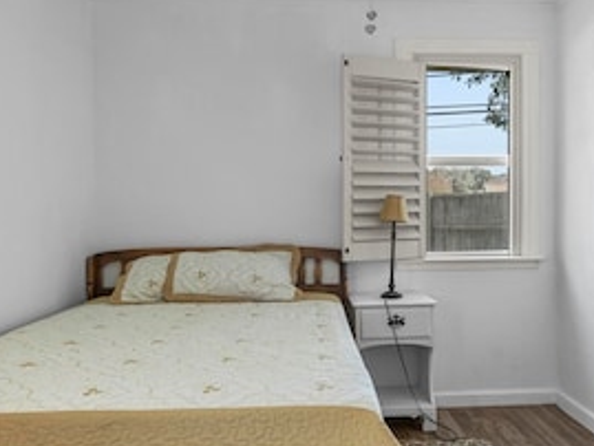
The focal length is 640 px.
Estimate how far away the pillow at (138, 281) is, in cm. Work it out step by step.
Edges: (111, 300), (171, 255)
Actual size ≈ 40.0 cm
Size in pixels = √((171 − 111)² + (300 − 255)²) = 75 px
Depth = focal length × actual size / size in pixels = 640 × 40.0 / 75 = 341.3 cm
